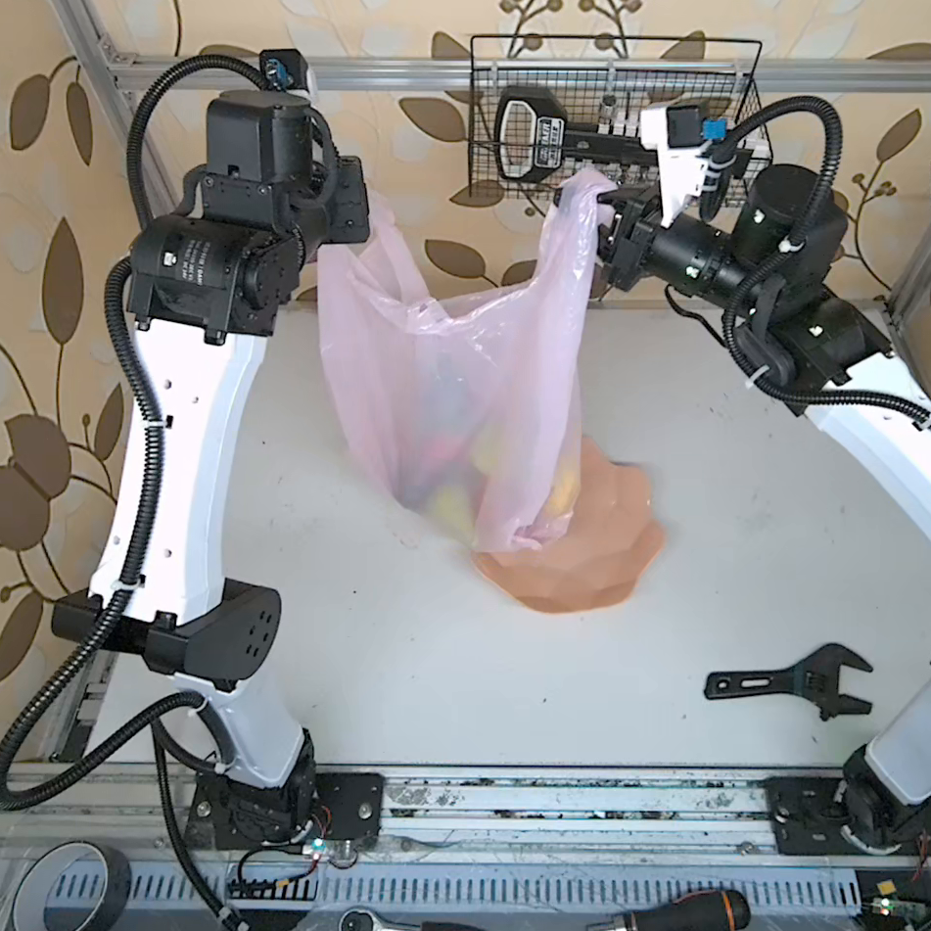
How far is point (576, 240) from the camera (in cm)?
61.0
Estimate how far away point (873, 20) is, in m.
0.889
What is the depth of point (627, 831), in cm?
74.6
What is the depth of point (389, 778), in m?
0.793
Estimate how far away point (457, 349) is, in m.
0.698
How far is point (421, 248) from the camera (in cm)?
117.9
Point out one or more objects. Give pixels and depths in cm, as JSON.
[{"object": "black tape roll", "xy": [65, 895], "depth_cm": 71.7}, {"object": "black adjustable wrench", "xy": [817, 674], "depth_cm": 83.4}]
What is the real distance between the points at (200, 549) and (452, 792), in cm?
49.1
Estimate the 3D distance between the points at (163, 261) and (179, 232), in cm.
2.1
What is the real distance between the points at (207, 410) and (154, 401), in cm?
3.1
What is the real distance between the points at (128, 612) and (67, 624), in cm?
4.0
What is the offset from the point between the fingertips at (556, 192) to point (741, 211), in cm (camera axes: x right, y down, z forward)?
12.8, 4.2, -10.6
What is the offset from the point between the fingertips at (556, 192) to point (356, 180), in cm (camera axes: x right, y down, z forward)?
-16.3, 0.5, -5.7
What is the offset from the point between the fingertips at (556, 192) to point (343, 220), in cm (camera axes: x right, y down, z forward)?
-17.7, 3.4, -4.3
